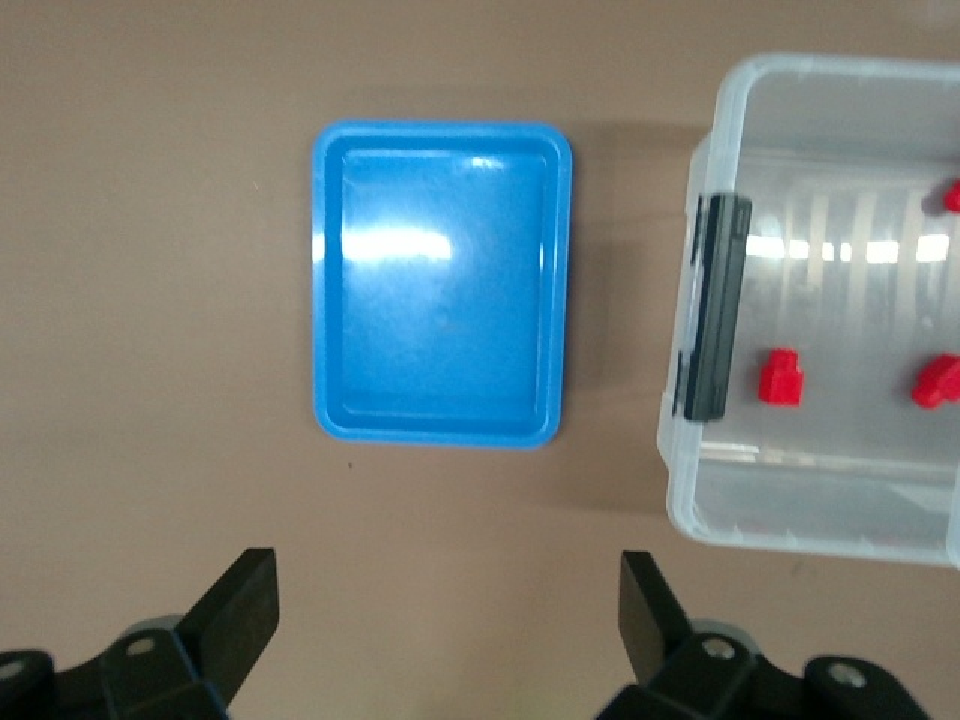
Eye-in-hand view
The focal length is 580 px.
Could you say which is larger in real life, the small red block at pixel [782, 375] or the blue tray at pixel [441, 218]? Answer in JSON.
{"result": "blue tray"}

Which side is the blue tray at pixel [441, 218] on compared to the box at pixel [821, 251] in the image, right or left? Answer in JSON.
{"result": "left"}

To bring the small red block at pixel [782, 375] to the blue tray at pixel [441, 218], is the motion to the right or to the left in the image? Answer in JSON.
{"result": "left"}

